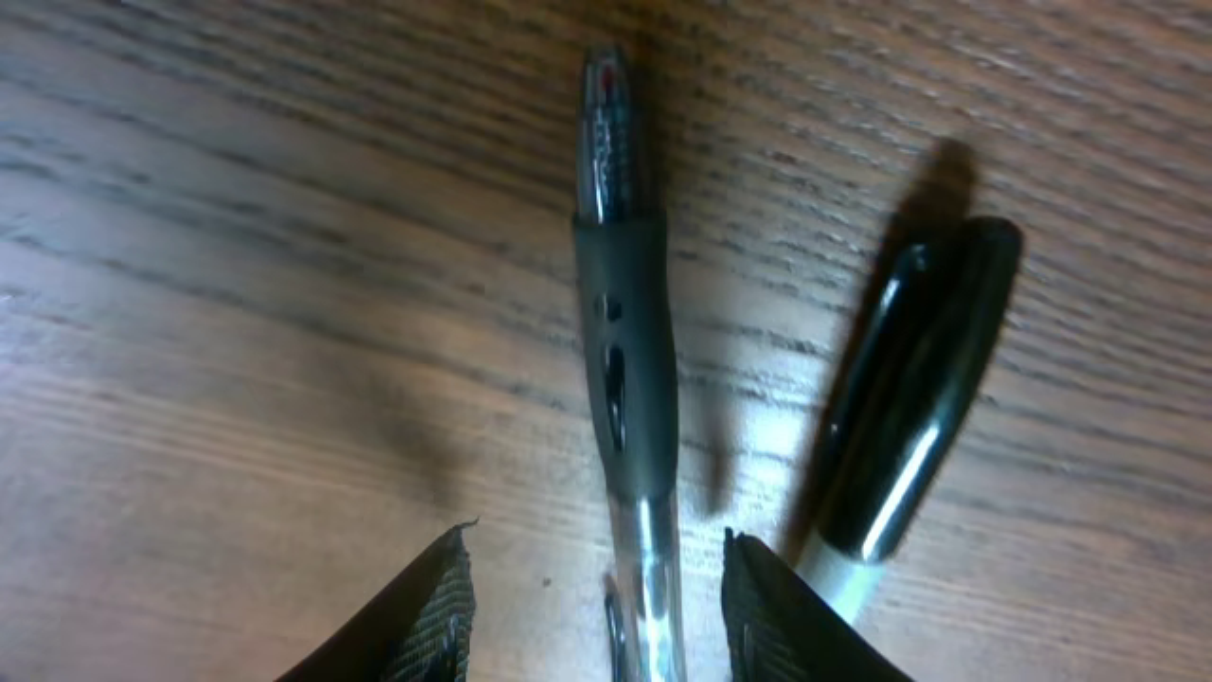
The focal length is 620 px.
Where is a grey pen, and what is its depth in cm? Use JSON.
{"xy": [620, 215], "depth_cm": 7.3}
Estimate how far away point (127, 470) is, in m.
0.10
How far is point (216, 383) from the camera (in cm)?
9.1
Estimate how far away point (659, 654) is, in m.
0.11
